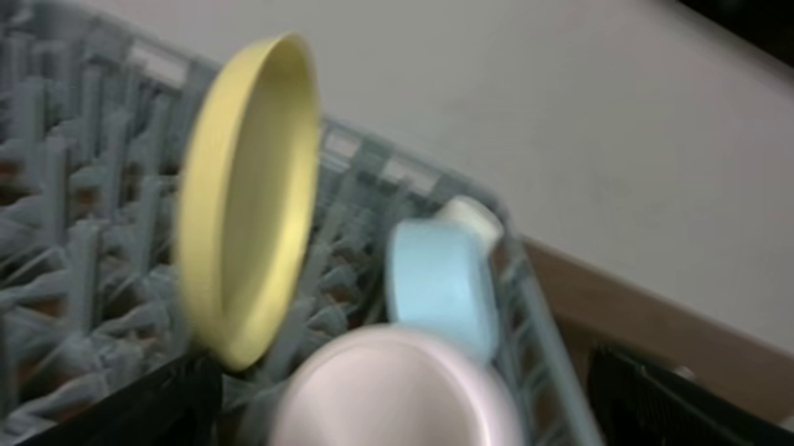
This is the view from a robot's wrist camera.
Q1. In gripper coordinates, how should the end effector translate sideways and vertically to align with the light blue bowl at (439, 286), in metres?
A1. right: 0.024 metres, down: 0.067 metres

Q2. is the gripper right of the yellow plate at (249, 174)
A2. yes

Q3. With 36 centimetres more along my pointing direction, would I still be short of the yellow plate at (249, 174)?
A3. no

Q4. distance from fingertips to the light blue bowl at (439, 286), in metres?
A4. 0.146 metres

